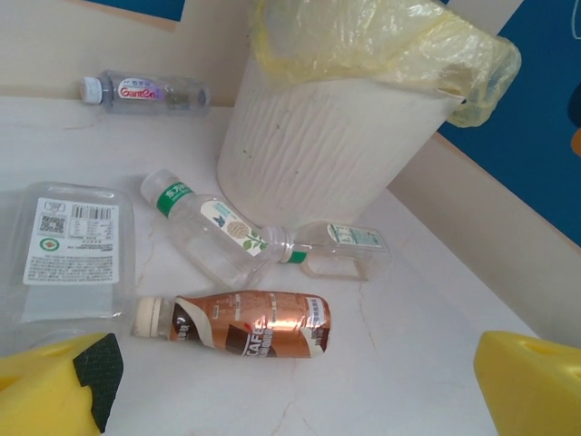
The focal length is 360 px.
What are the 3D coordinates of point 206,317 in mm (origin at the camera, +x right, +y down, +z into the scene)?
(-69, 82, 292)

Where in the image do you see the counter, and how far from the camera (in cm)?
(436, 300), 51.1 cm

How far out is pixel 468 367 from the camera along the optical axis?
0.439 meters

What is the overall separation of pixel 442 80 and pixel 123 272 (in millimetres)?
317

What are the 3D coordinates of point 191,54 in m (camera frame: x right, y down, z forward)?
(-0.156, -0.255, 0.555)

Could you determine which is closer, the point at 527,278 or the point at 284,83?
the point at 284,83

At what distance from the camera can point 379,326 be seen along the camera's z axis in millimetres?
424

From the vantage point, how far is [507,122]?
60.6cm

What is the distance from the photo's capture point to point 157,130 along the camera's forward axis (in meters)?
0.516

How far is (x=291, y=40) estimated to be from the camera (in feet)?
1.042

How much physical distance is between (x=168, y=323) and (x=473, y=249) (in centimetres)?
59.7

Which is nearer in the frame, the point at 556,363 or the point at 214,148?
the point at 556,363

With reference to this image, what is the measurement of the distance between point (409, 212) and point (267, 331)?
18.32 inches

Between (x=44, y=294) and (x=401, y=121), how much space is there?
332 millimetres

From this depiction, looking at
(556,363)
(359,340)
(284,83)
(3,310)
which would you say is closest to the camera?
(556,363)

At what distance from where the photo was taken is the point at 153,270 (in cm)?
34.8

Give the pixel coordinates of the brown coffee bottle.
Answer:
(245, 324)

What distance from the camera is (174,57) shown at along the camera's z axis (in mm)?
541

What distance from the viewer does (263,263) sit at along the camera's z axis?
348 millimetres
